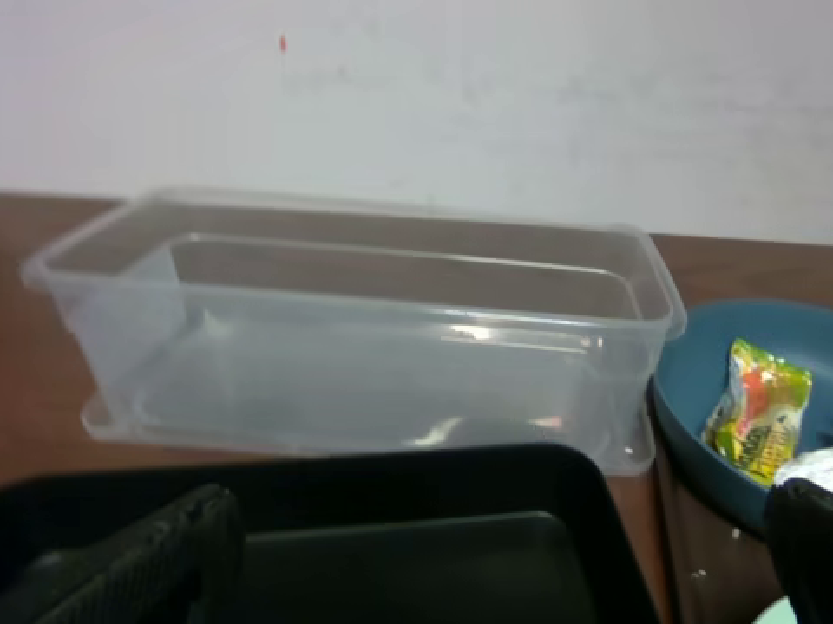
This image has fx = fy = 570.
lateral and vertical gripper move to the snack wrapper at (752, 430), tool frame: Right by 14.7 centimeters, down by 13.3 centimeters.
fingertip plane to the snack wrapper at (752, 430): 19.2 centimeters.
